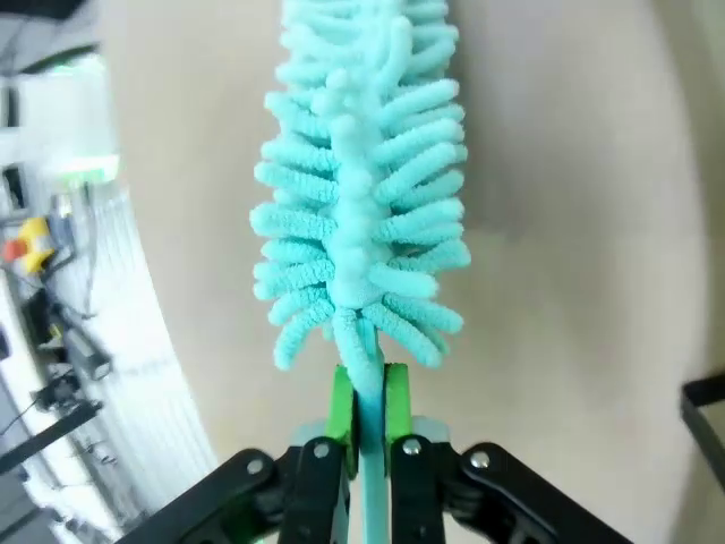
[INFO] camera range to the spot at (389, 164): 11.6 cm
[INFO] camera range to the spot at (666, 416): 22.3 cm
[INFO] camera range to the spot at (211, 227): 30.2 cm
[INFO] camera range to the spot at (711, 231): 18.8 cm
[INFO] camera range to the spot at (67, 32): 53.6 cm
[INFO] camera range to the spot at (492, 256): 24.2 cm
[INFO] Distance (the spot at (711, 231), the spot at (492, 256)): 15.1 cm
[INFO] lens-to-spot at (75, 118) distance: 38.6 cm
